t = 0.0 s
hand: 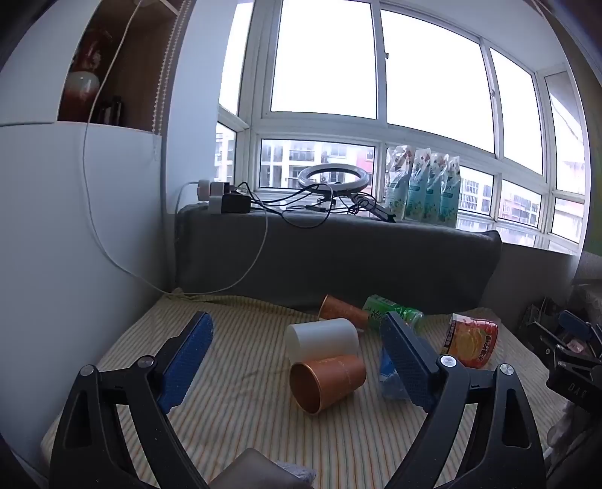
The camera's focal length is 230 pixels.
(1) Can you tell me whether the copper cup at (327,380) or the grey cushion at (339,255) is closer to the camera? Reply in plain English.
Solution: Between the copper cup at (327,380) and the grey cushion at (339,255), the one more in the foreground is the copper cup.
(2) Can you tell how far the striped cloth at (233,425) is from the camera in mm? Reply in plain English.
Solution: The camera's distance to the striped cloth at (233,425) comes out to 212 mm.
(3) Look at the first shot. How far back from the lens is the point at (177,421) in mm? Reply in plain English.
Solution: From where the picture was taken, the point at (177,421) is about 198 mm away.
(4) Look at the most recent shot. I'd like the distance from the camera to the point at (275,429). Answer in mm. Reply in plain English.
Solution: The z-distance from the camera to the point at (275,429) is 213 mm.
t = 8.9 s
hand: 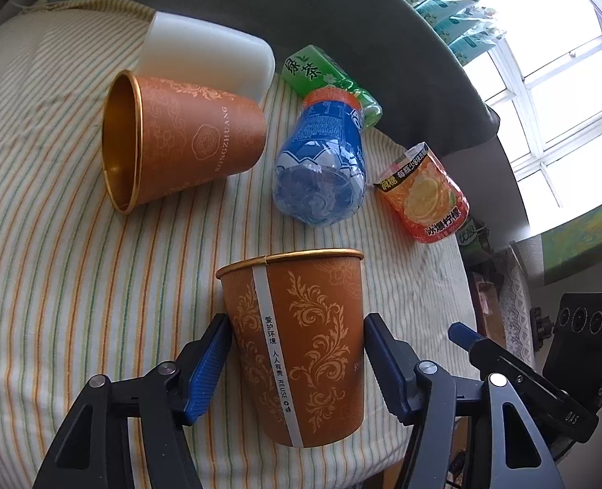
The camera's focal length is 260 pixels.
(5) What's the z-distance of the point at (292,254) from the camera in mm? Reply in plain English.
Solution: Seen from the camera, the point at (292,254) lies at a depth of 89 mm.
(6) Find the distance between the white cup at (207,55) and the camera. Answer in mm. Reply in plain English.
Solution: The camera sees the white cup at (207,55) at a depth of 116 mm.
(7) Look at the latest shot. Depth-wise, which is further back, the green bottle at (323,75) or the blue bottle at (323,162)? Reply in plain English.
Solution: Of the two, the green bottle at (323,75) and the blue bottle at (323,162), the farther is the green bottle.
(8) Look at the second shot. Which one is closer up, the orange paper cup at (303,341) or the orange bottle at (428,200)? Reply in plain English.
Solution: In the comparison between the orange paper cup at (303,341) and the orange bottle at (428,200), the closer to the camera is the orange paper cup.
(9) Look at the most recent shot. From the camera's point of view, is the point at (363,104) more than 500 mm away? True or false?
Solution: false
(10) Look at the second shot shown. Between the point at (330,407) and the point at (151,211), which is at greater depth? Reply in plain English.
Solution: Measured from the camera, the farther of the point at (330,407) and the point at (151,211) is the point at (151,211).
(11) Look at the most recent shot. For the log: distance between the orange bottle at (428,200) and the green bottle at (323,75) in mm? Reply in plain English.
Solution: The Euclidean distance from the orange bottle at (428,200) to the green bottle at (323,75) measures 173 mm.
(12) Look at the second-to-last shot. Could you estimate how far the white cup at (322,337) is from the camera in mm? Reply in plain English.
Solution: From where the picture was taken, the white cup at (322,337) is about 303 mm away.
